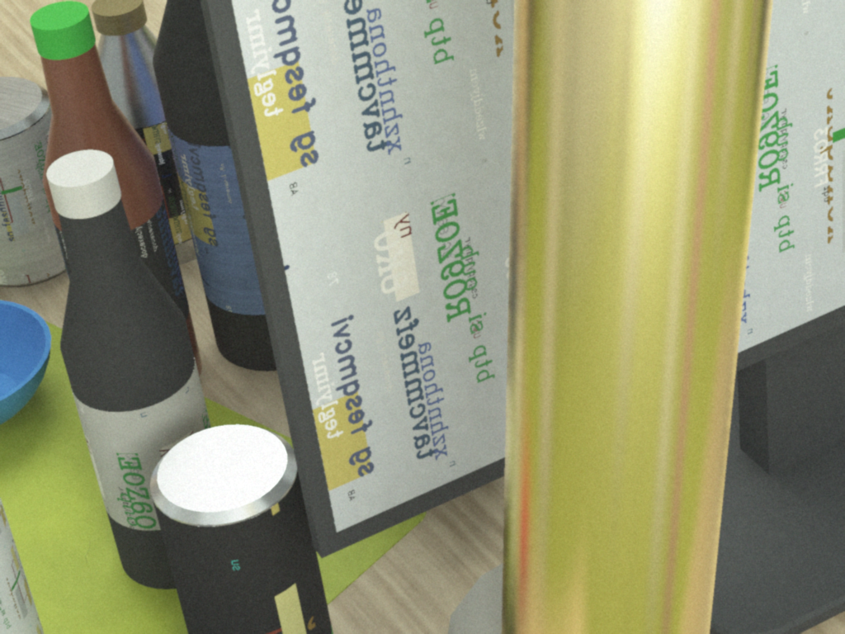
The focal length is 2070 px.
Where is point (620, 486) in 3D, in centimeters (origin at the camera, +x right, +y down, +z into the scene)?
(5.6, 4.8, 59.2)

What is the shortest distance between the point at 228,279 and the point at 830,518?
0.352 meters

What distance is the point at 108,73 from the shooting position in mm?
1197

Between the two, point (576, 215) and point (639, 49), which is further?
point (576, 215)

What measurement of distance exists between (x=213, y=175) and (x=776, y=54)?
337 millimetres

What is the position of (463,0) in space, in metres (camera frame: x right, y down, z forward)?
(0.016, -0.121, 0.793)

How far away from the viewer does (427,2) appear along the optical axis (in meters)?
0.786

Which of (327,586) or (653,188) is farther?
(327,586)

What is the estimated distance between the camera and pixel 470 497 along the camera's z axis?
3.491ft

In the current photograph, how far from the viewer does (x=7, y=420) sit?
1.161 metres

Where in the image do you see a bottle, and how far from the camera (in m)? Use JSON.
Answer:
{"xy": [122, 358], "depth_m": 0.951}

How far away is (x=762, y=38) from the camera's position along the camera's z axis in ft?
1.738

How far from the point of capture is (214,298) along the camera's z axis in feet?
3.789

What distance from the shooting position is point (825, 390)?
3.360 feet

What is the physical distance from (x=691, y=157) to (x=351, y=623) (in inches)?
20.38

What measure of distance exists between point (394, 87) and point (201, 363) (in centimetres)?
41.5

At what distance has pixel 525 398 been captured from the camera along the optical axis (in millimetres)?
594

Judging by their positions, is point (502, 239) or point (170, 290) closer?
point (502, 239)
